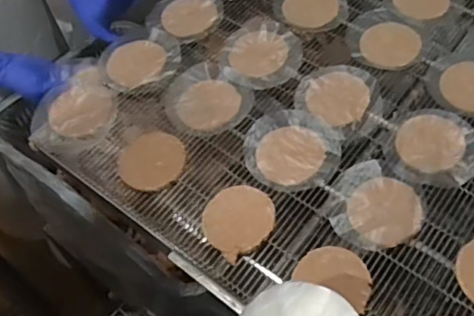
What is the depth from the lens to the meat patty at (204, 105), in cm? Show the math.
Opposite edges: (175, 105), (240, 105)
Actual span parallel to the image plane ~ 9.0 cm
Span in pixels = 240 - 175 = 65 px
Focal length ~ 540 px
Distance = focal length * actual span / span in pixels = 540 * 9.0 / 65 = 74.8 cm
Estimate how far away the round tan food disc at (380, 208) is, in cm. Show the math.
Opposite edges: (345, 212), (423, 212)
Actual span parallel to the image plane ~ 9.0 cm
Span in pixels = 423 - 345 = 78 px
Distance = focal length * actual span / span in pixels = 540 * 9.0 / 78 = 62.3 cm
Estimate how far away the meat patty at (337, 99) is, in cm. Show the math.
Opposite edges: (304, 97), (370, 97)
Actual span parallel to the image plane ~ 8.9 cm
Span in pixels = 370 - 304 = 66 px
Distance = focal length * actual span / span in pixels = 540 * 8.9 / 66 = 72.8 cm
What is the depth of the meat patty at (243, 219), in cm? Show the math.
Opposite edges: (212, 246), (266, 193)
Actual span parallel to the image plane ~ 8.9 cm
Span in pixels = sqrt((266 - 212)**2 + (246 - 193)**2) = 76 px
Distance = focal length * actual span / span in pixels = 540 * 8.9 / 76 = 63.2 cm
